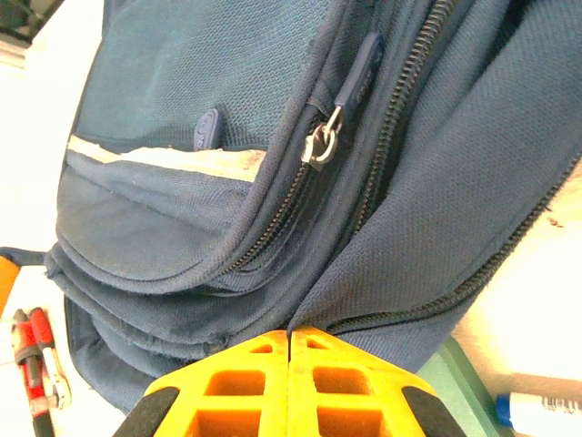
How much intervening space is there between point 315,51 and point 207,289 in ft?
0.251

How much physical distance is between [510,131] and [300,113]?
4.9 cm

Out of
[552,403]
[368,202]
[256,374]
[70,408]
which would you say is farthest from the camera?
[70,408]

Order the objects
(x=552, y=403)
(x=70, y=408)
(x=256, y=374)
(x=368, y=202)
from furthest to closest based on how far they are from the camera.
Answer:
(x=70, y=408), (x=552, y=403), (x=368, y=202), (x=256, y=374)

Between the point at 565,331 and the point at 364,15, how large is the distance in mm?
140

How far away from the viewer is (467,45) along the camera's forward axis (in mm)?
86

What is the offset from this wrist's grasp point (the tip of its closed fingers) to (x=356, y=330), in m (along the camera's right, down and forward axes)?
(0.018, -0.003, 0.002)

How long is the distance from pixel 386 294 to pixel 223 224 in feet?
0.163

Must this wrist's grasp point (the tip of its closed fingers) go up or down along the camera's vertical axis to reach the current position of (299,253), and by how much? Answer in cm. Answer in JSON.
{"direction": "up", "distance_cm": 2.4}

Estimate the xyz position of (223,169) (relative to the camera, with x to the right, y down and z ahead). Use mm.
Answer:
(-20, -14, 111)

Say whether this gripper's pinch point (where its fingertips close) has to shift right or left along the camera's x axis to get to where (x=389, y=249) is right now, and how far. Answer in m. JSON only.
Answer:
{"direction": "right", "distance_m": 0.024}

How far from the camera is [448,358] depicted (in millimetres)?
155

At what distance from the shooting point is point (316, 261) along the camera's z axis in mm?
93

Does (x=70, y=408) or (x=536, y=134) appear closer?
(x=536, y=134)

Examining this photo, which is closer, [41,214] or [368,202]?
[368,202]

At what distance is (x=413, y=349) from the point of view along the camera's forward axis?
0.099m

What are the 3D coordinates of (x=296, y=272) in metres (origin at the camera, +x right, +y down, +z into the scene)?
(0.002, 0.015, 0.095)

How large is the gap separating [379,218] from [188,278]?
0.058m

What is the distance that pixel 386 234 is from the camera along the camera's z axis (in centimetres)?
8.6

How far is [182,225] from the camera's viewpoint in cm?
12.4

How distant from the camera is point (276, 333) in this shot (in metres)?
0.086

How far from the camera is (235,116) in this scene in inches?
4.58

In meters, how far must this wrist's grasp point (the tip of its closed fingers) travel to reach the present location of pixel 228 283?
0.025

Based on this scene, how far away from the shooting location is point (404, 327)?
0.096m

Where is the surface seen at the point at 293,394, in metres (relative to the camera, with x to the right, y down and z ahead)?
(0.001, 0.031, 0.061)

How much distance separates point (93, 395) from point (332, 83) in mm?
460

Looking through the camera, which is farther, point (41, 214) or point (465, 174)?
point (41, 214)
